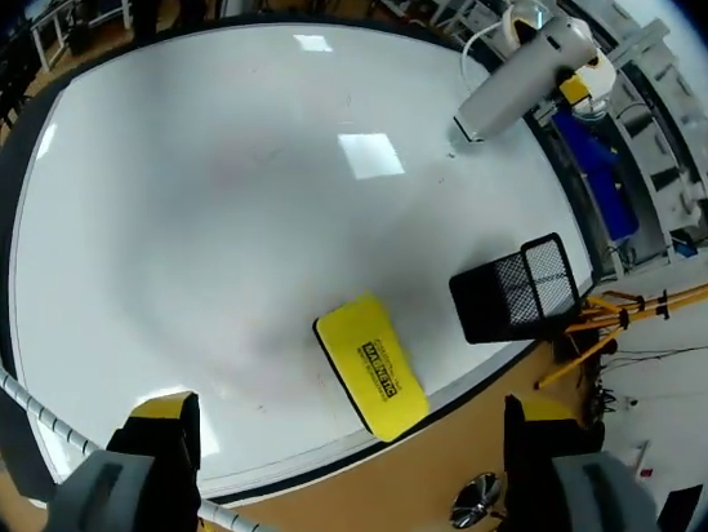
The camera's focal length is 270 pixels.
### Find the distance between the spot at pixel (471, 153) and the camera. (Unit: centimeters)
33.5 cm

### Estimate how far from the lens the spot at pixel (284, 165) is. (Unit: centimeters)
23.8 cm

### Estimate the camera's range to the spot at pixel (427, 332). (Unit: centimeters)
23.8 cm

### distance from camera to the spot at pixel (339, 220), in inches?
9.5 in

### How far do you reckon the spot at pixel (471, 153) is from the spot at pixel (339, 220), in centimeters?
23.4 cm

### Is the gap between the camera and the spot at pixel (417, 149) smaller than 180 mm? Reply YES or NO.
NO

